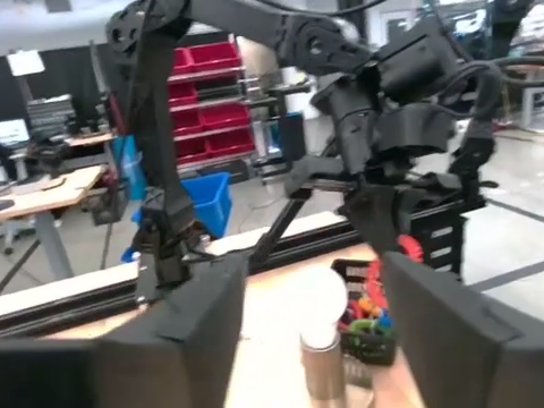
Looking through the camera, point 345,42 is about 13.9 in away.
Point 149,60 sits 18.6 in from the camera.
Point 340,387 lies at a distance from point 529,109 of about 222.0 in.
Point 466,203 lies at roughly 29.3 in from the camera.
